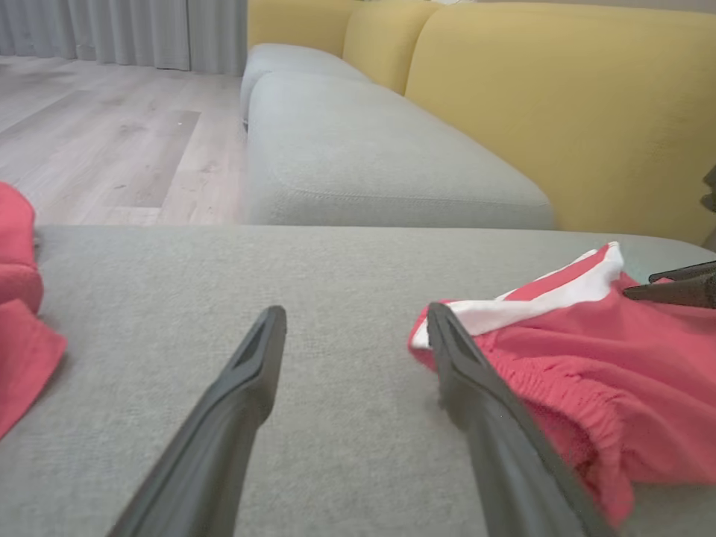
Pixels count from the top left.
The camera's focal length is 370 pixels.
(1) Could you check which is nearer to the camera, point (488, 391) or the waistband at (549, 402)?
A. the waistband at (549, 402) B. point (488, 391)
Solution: B. point (488, 391)
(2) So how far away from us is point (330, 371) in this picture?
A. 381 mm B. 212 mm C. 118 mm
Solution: B. 212 mm
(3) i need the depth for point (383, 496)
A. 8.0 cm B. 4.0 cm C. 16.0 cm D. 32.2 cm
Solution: C. 16.0 cm
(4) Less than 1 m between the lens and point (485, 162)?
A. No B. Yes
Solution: B. Yes
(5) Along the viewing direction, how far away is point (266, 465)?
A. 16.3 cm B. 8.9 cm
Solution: A. 16.3 cm
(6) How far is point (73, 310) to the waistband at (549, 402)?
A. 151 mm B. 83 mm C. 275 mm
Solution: C. 275 mm
